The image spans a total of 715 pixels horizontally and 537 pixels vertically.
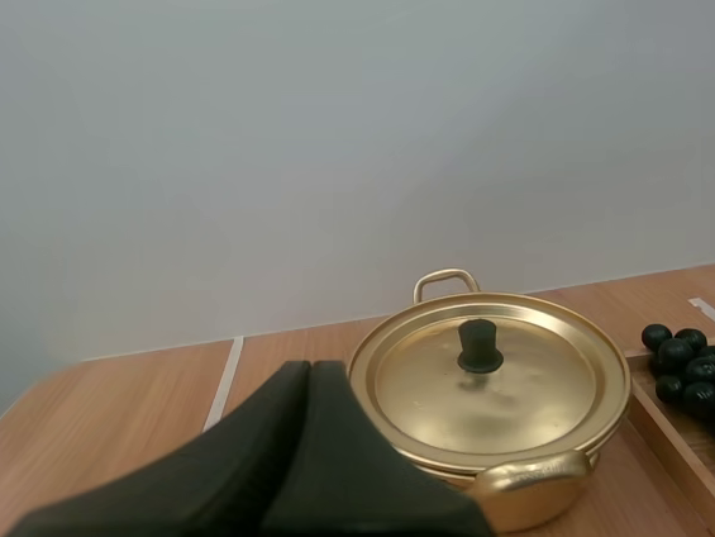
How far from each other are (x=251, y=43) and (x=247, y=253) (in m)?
0.19

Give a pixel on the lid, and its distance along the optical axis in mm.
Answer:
(527, 390), 278 mm

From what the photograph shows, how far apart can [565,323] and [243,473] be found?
0.30 metres

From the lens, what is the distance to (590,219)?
0.48 m

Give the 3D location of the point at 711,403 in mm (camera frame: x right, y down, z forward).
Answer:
(213, 81, 287)

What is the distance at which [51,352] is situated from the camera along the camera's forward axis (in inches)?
21.25

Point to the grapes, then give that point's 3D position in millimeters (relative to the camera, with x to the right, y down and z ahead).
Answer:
[704,390], at (212, 75, 292)

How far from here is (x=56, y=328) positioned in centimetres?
52.6

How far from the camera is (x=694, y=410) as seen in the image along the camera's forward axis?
0.30m

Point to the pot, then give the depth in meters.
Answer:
(527,504), 0.256 meters

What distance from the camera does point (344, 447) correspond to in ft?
0.25

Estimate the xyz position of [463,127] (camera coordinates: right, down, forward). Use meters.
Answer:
(0.096, -0.128, 0.444)

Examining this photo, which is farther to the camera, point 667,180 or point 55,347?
point 55,347

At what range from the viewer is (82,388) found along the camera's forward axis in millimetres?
493

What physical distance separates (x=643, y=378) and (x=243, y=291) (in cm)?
36.9

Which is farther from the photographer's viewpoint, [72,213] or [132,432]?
[72,213]

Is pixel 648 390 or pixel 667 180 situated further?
pixel 667 180

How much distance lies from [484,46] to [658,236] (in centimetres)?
26.7

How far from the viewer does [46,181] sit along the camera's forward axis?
0.46 m

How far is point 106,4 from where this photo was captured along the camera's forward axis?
1.286ft
